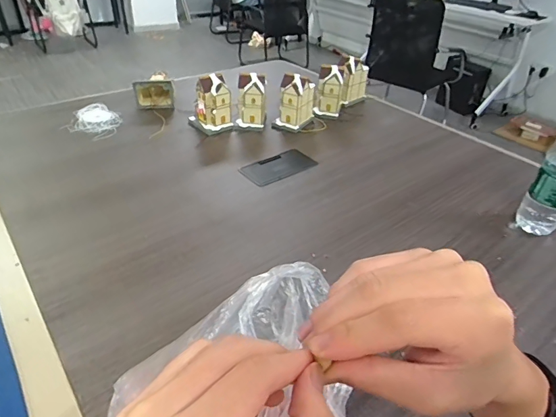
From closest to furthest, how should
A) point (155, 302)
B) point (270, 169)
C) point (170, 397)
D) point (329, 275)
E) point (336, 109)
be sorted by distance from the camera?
point (170, 397), point (155, 302), point (329, 275), point (270, 169), point (336, 109)

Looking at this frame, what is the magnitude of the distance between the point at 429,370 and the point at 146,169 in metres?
0.74

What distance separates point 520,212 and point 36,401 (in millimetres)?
787

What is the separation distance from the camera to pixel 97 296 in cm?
53.7

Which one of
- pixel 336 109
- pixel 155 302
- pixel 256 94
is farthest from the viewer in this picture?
pixel 336 109

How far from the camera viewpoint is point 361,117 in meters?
1.11

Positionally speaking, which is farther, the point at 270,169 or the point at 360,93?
the point at 360,93

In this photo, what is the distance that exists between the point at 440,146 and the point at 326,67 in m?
0.36

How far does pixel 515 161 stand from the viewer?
35.40 inches

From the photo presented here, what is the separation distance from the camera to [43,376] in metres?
0.44

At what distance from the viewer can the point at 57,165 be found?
2.627 feet

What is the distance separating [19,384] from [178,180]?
45.9 centimetres

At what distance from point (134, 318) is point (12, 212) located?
1.111ft

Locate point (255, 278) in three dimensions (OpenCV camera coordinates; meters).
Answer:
(-0.027, 0.083, 0.464)

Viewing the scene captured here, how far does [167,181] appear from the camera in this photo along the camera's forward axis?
803 mm

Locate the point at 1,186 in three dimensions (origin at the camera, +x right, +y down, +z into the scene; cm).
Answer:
(-51.4, -4.2, 72.7)

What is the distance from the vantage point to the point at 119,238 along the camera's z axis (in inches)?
25.29

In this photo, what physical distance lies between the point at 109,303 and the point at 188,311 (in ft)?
0.36

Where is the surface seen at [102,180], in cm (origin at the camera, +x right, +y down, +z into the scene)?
(-34.7, -5.5, 77.3)

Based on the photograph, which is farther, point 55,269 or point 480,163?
point 480,163

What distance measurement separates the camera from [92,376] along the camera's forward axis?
446mm

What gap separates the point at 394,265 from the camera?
0.726 ft

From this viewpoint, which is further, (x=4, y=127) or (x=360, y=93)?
(x=360, y=93)
